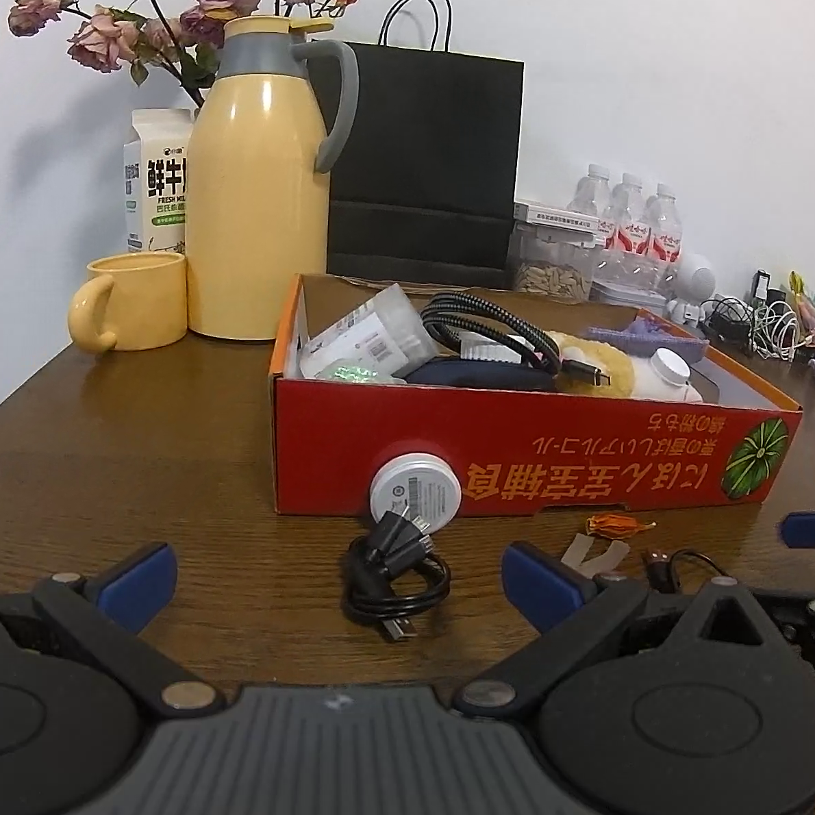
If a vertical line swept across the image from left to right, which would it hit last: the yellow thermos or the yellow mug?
the yellow thermos

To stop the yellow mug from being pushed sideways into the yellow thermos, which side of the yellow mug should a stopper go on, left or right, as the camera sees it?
right

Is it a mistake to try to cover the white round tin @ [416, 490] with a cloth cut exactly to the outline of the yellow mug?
no

